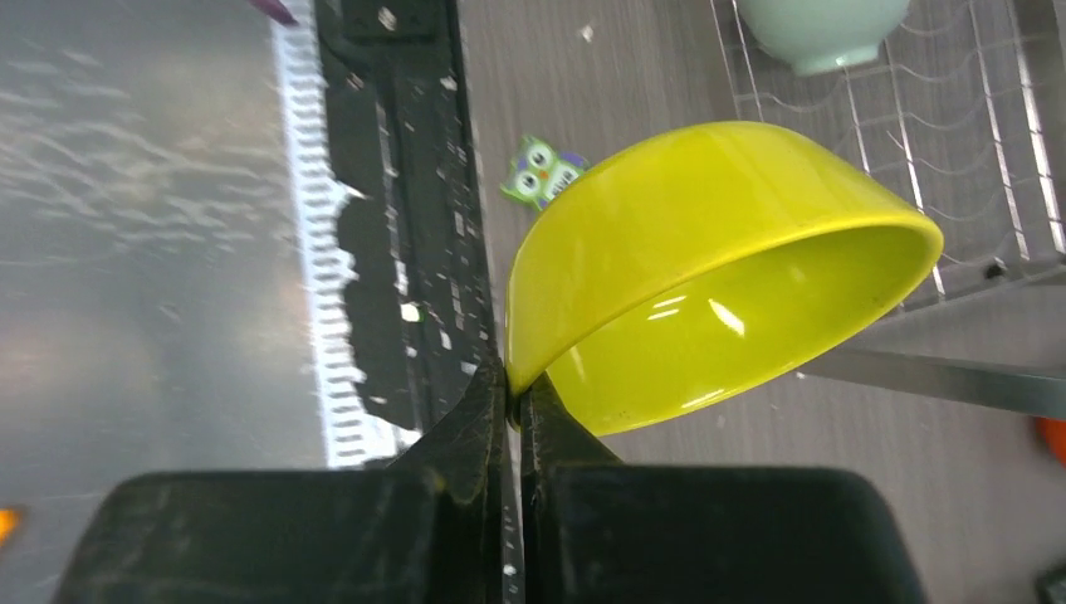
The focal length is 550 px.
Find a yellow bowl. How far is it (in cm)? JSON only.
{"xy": [719, 254], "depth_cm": 9.6}
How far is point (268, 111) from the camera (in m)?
0.393
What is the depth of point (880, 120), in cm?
47.5
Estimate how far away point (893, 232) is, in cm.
13.3
